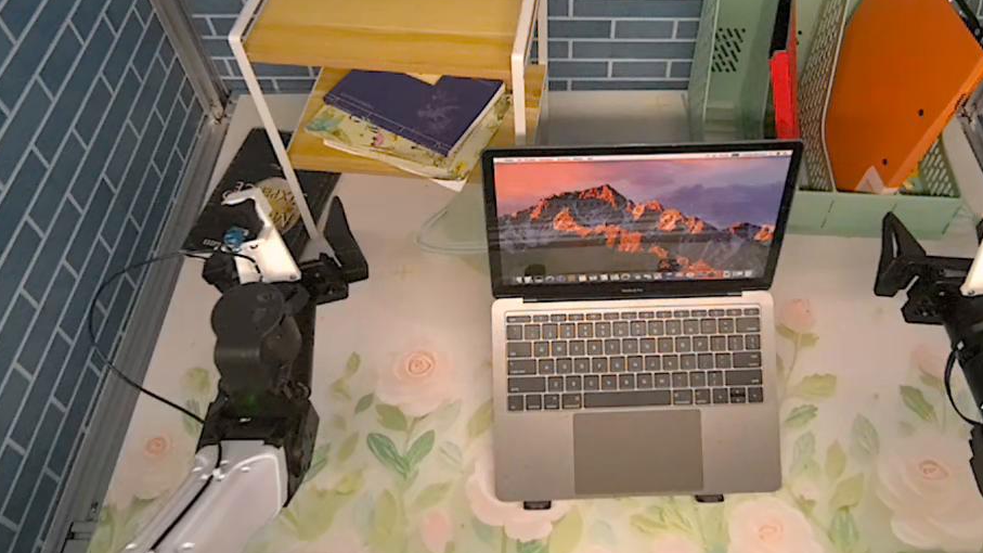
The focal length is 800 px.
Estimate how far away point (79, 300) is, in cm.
92.7
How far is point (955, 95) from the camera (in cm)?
88.3
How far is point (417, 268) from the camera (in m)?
1.041
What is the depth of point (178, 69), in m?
1.179
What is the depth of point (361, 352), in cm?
95.8
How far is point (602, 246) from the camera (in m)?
0.813
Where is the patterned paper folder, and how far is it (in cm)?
(832, 7), 106.0 cm
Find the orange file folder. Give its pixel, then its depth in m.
(922, 67), 0.863 m
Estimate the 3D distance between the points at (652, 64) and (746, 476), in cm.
61.9
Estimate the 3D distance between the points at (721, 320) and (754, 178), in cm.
18.4
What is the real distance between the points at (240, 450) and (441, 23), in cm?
44.3
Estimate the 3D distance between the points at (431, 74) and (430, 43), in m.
0.184
